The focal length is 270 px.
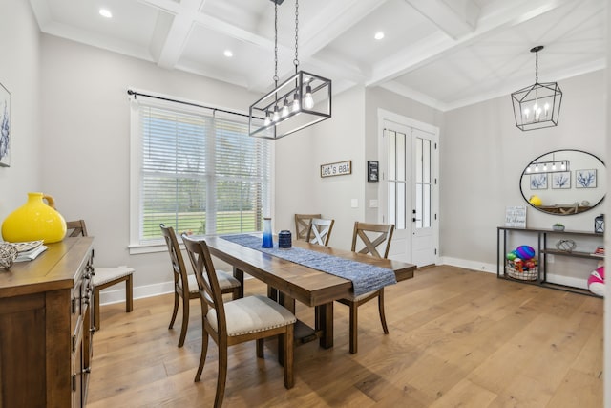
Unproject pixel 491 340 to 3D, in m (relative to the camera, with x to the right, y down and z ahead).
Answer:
(1.56, 1.14, 2.30)

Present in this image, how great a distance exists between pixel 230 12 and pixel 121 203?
2344mm

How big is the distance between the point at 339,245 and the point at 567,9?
352cm

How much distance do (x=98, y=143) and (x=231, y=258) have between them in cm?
228

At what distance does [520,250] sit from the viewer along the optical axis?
391 cm

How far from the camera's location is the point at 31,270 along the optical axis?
41.1 inches

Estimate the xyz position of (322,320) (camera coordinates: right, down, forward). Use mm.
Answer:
(132, 920, 2170)

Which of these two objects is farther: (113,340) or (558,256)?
(558,256)

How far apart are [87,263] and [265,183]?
9.39ft

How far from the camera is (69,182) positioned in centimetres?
288

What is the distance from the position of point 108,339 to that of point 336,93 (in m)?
4.10

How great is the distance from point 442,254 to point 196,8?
16.8ft

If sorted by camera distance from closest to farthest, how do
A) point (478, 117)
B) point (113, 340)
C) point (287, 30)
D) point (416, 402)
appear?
point (416, 402) < point (113, 340) < point (287, 30) < point (478, 117)

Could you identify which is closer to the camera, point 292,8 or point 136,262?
point 292,8

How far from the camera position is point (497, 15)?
8.45 ft

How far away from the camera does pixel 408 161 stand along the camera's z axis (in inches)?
176

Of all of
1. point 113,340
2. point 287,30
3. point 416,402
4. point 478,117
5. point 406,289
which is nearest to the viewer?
point 416,402

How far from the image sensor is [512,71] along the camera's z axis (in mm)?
3793

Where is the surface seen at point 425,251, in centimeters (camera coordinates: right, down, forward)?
(208, 83, 477)

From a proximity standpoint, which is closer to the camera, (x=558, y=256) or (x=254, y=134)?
(x=254, y=134)

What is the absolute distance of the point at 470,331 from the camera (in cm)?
247

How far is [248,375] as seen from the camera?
6.07 feet

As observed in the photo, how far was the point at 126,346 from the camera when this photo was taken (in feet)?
7.22
